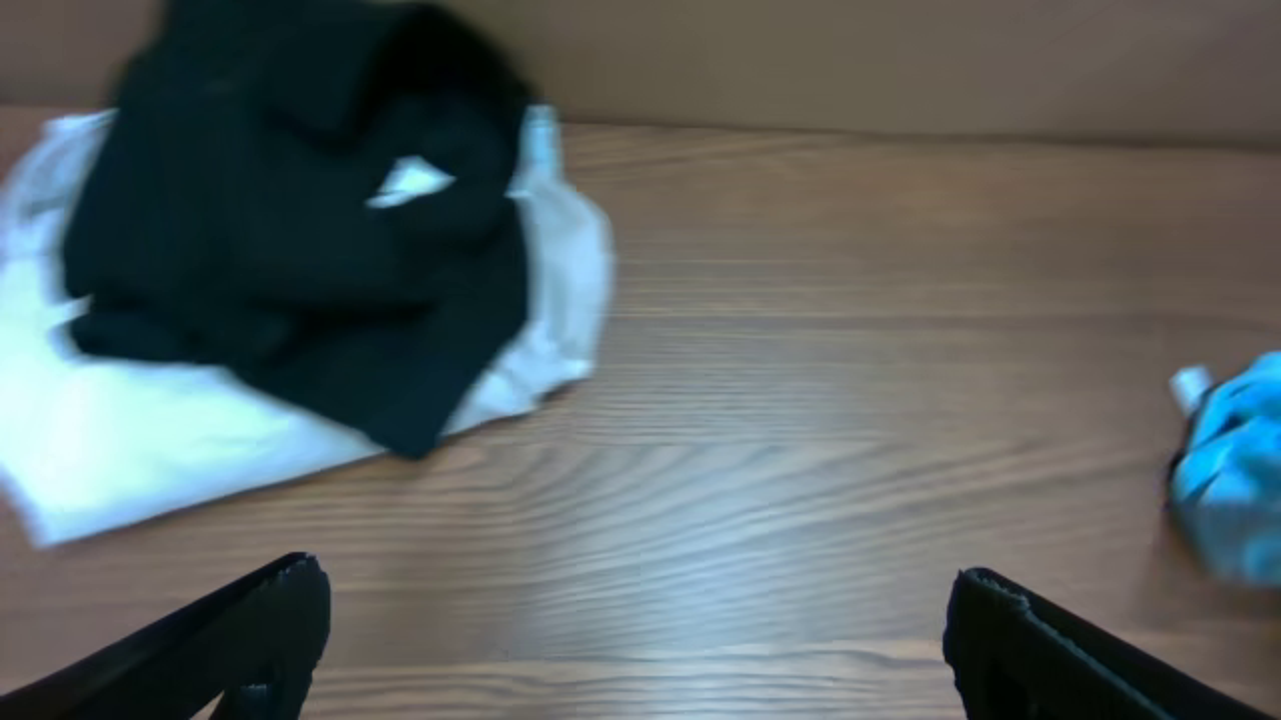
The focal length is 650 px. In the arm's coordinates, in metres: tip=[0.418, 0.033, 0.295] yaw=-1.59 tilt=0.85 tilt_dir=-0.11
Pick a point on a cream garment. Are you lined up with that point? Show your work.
Cream garment: pixel (135, 439)
Where the gripper would land if lowered vertically: (583, 620)
Error right in the image ≈ -0.222 m
Error up in the image ≈ 0.077 m
Image right, in the arm's axes = (cos(yaw), sin(yaw)) = (cos(-1.59), sin(-1.59)) = (-0.019, -1.000)
Image up, in the arm's axes = (-sin(yaw), cos(yaw)) = (1.000, -0.019)
Move = error right × image right + error up × image up = -0.222 × (-0.019, -1.000) + 0.077 × (1.000, -0.019) = (0.081, 0.221) m
Goal = tip + move = (0.418, 0.033) + (0.081, 0.221) = (0.499, 0.254) m
Length of the move = √(0.081² + 0.221²) = 0.235 m
Lined up (within 0.02 m)? 0.235 ≥ 0.02, so no
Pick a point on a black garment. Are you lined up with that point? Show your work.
Black garment: pixel (353, 301)
Where the gripper would land if lowered vertically: (583, 620)
Error right in the image ≈ -0.115 m
Error up in the image ≈ 0.133 m
Image right, in the arm's axes = (cos(yaw), sin(yaw)) = (cos(-1.59), sin(-1.59)) = (-0.019, -1.000)
Image up, in the arm's axes = (-sin(yaw), cos(yaw)) = (1.000, -0.019)
Move = error right × image right + error up × image up = -0.115 × (-0.019, -1.000) + 0.133 × (1.000, -0.019) = (0.135, 0.112) m
Goal = tip + move = (0.418, 0.033) + (0.135, 0.112) = (0.553, 0.145) m
Length of the move = √(0.135² + 0.112²) = 0.175 m
Lined up (within 0.02 m)? 0.175 ≥ 0.02, so no
